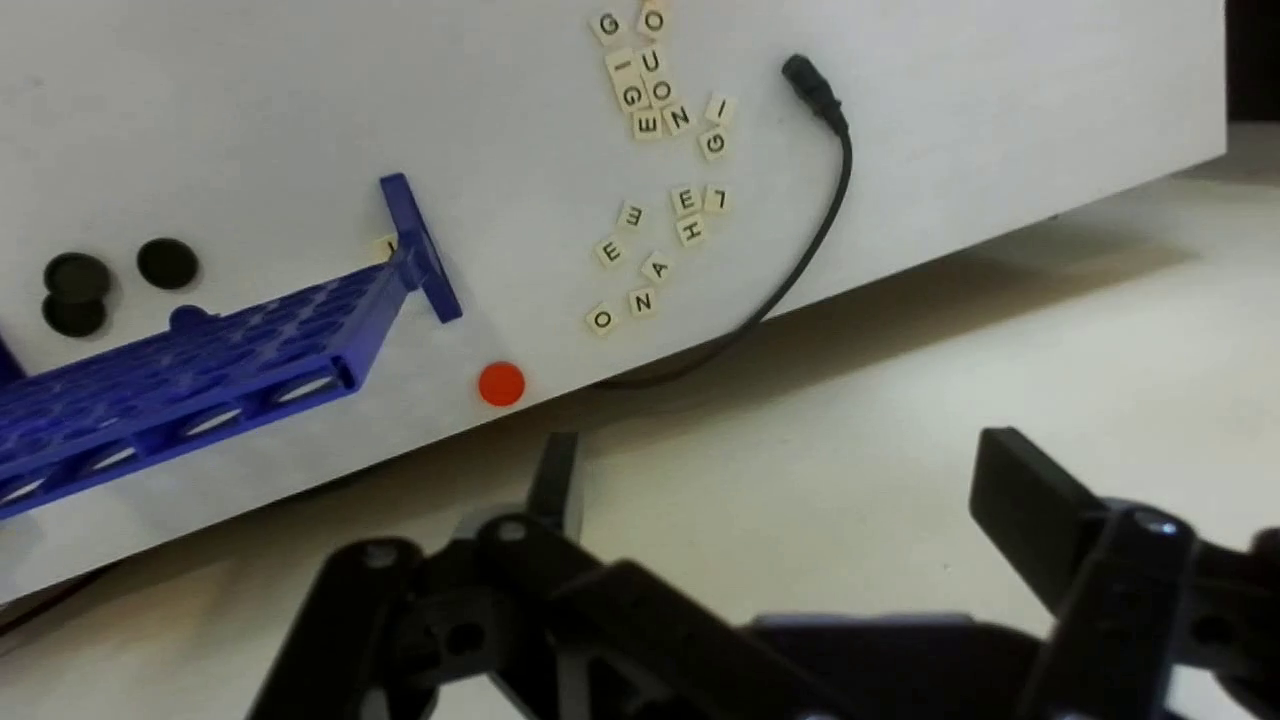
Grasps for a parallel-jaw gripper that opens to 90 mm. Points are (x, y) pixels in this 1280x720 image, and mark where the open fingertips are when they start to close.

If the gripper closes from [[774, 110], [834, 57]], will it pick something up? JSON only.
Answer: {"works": true}

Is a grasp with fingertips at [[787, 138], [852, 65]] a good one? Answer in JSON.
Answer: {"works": true}

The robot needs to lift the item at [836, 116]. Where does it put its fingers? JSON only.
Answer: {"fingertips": [[799, 123], [840, 83]]}

